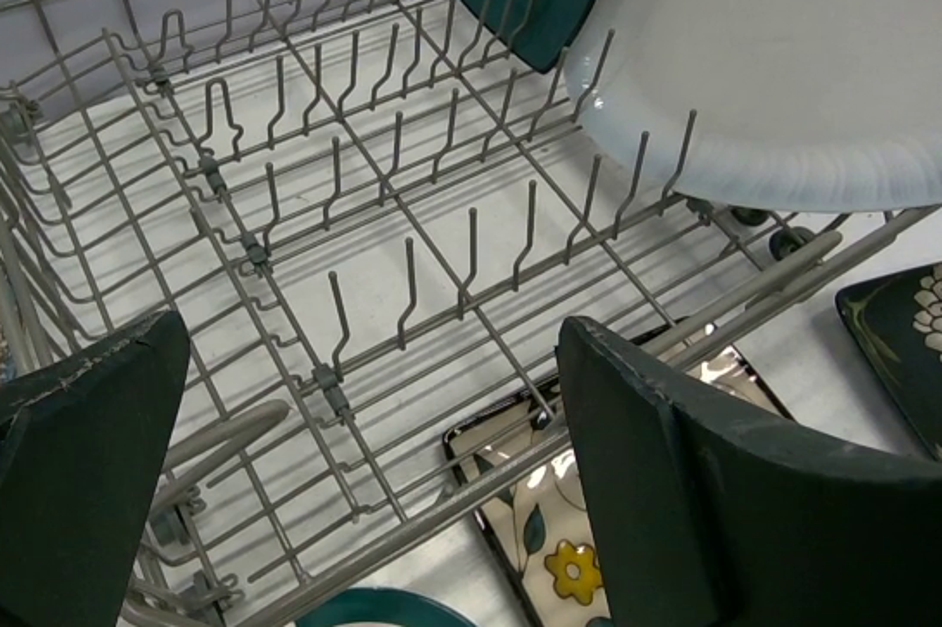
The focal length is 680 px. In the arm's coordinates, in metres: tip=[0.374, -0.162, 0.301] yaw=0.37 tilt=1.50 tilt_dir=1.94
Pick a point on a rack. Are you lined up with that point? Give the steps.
Rack: at (374, 211)
Spot straight below the gripper: (352, 574)
Gap right in the picture ≈ 0.006 m
Gap up in the picture ≈ 0.252 m
Picture right, in the arm's axes = (cos(yaw), sin(yaw)) = (cos(0.37), sin(0.37)) = (0.932, 0.362)
Picture up, in the arm's axes = (-sin(yaw), cos(yaw)) = (-0.362, 0.932)
Move = gap right * picture right + gap up * picture up = 0.006 * (0.932, 0.362) + 0.252 * (-0.362, 0.932) = (-0.086, 0.237) m
Goal = tip + move = (0.374, -0.162) + (-0.086, 0.237) = (0.288, 0.075) m
Length of the move = sqrt((-0.086)^2 + 0.237^2) = 0.252 m
Lined up (within 0.02 m)? 0.252 >= 0.02, so no
